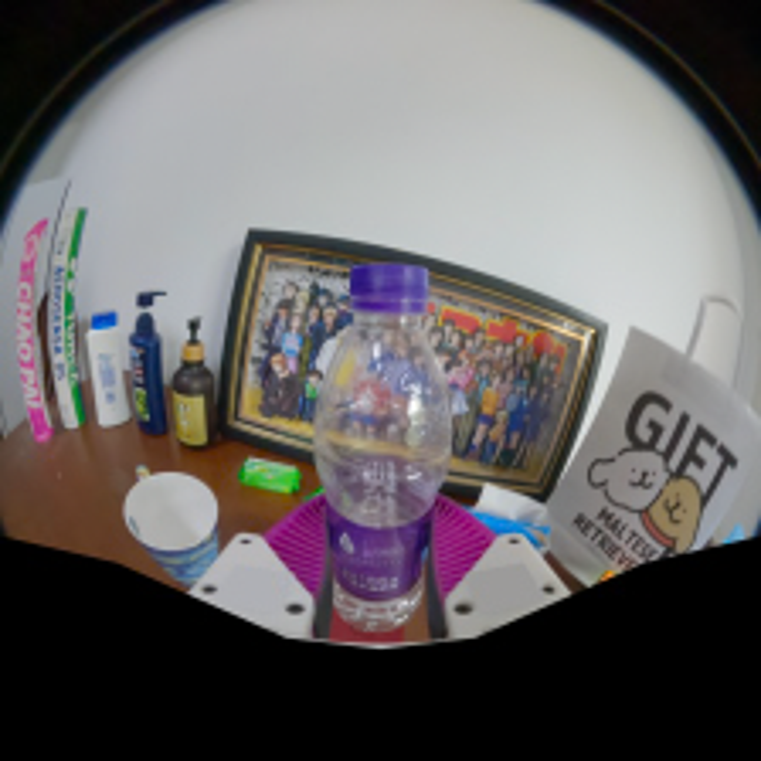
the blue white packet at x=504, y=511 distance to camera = 30.3 centimetres
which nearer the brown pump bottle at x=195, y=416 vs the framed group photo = The brown pump bottle
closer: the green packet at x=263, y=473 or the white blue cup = The white blue cup
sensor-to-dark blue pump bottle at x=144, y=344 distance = 33.3 centimetres
